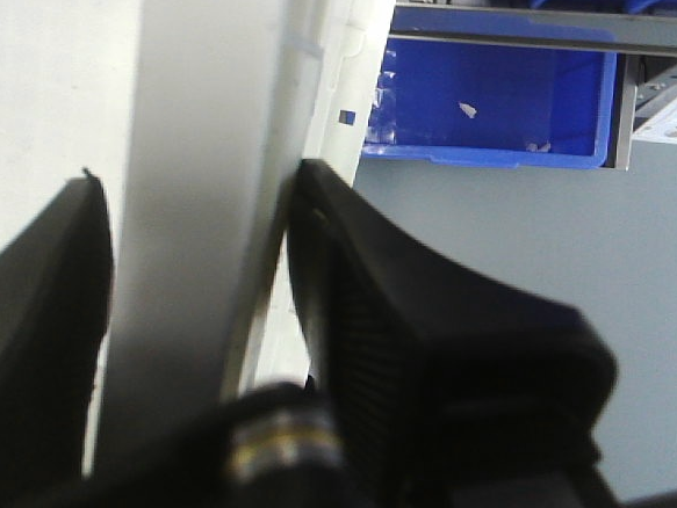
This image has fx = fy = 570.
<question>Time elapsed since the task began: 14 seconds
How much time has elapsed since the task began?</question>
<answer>14 seconds</answer>
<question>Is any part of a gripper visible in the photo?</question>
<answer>Yes, it is.</answer>
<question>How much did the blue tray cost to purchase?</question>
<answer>The price of the blue tray cannot be determined from the photo.</answer>
<question>If you stretched a string from the grey floor at (537, 236) straight to the spot at pixel (109, 94), how long would it be?</question>
<answer>about 94.8 centimeters</answer>
<question>Between the spot at pixel (31, 292) and the spot at pixel (312, 186), what's closest to the camera?</question>
<answer>the spot at pixel (31, 292)</answer>
<question>Is the spot at pixel (22, 113) at less than 20 centimeters from the camera?</question>
<answer>no</answer>
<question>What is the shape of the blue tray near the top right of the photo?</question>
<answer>The blue tray appears rectangular with rounded corners.</answer>
